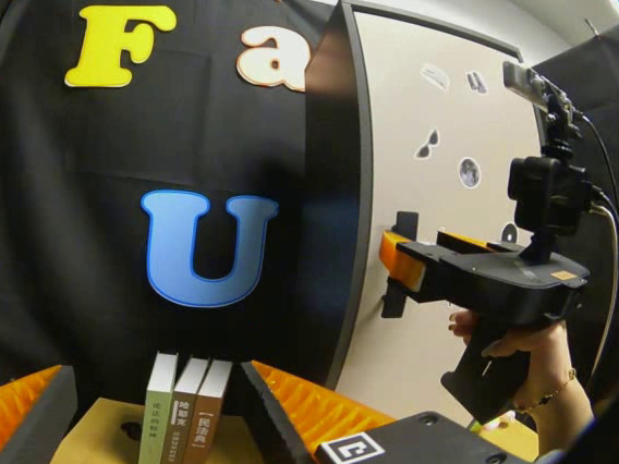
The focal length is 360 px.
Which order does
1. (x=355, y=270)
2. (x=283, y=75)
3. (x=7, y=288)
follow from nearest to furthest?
(x=355, y=270) → (x=7, y=288) → (x=283, y=75)

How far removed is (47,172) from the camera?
63.9cm

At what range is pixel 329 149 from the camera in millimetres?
606

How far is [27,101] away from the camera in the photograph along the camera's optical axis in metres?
0.597

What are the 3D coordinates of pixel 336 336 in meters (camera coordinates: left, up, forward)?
(-0.048, -0.163, 0.480)

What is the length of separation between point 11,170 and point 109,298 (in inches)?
17.67

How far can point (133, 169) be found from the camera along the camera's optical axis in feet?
2.473

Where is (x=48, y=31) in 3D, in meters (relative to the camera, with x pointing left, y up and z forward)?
(0.656, 0.657, 0.612)

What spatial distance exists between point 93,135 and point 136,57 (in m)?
0.287

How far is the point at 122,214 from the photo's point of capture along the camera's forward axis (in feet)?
2.452

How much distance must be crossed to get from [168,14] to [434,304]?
1036 mm

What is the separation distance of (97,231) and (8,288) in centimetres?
29.5

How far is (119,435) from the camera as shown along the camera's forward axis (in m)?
0.585

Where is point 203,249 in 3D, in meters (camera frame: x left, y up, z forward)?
(0.262, -0.052, 0.838)

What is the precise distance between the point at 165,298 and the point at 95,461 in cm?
48.5

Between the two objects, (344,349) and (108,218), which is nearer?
(344,349)

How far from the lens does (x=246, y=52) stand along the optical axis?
883 mm

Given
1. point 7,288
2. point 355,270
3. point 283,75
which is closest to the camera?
point 355,270

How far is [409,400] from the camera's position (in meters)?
0.502

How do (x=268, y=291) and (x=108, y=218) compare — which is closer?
(x=108, y=218)

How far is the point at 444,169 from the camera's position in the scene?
48.3 centimetres

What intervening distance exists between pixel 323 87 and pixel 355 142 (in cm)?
23.5
